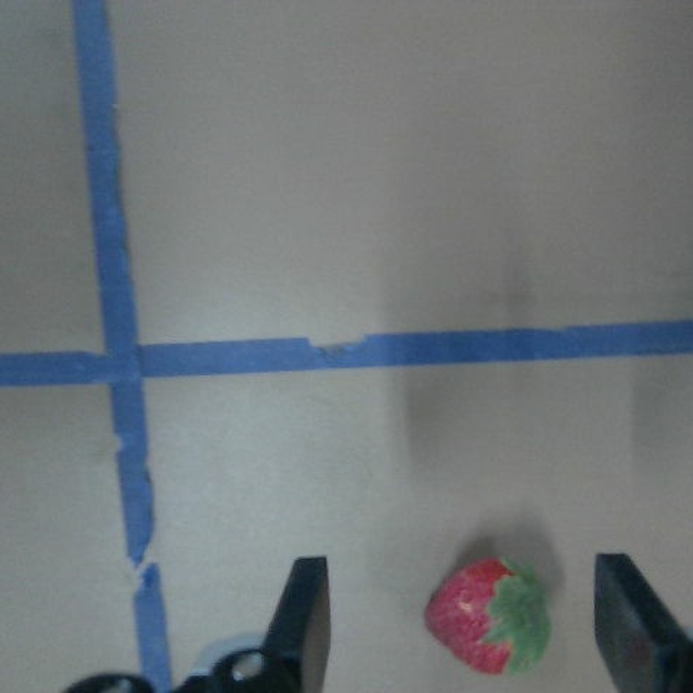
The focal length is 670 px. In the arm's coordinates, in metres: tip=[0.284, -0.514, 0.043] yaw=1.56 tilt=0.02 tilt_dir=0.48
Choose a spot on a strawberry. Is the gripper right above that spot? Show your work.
Strawberry: pixel (488, 614)
Going straight down, the gripper lands at: (448, 517)
Gap right in the picture: about 0.009 m
Gap up in the picture: about -0.018 m
Picture right, in the arm's axes = (cos(yaw), sin(yaw)) = (cos(1.56), sin(1.56)) = (0.011, 1.000)
Picture up, in the arm's axes = (-sin(yaw), cos(yaw)) = (-1.000, 0.011)
Move = gap right * picture right + gap up * picture up = 0.009 * (0.011, 1.000) + (-0.018) * (-1.000, 0.011) = (0.018, 0.009) m
Target = tip + move = (0.284, -0.514) + (0.018, 0.009) = (0.302, -0.505) m
Distance to move = sqrt(0.018^2 + 0.009^2) = 0.02012 m
Lined up (within 0.02 m)? 0.02012 >= 0.02, so no
